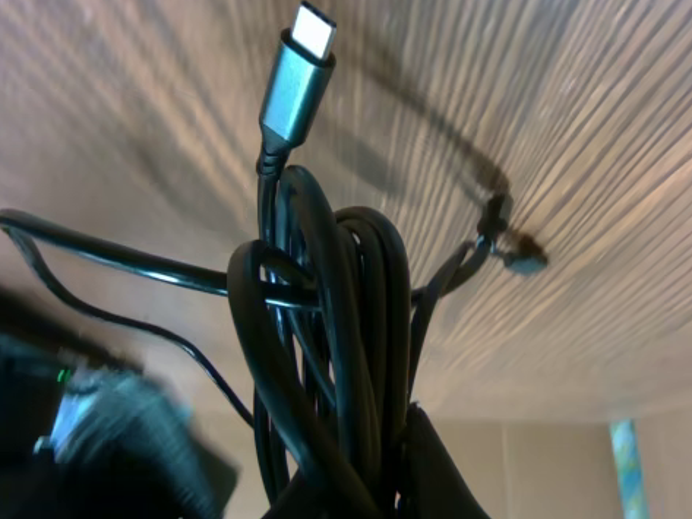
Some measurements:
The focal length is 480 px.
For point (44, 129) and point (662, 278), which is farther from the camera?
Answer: Point (662, 278) is farther.
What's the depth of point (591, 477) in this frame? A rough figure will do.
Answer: I'd say 849 mm.
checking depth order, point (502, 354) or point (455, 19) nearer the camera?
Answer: Point (455, 19) is the nearer one.
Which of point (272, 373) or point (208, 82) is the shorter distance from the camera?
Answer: Point (272, 373) is the nearer one.
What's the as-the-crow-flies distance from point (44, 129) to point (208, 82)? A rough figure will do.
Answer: My estimate is 70 mm.
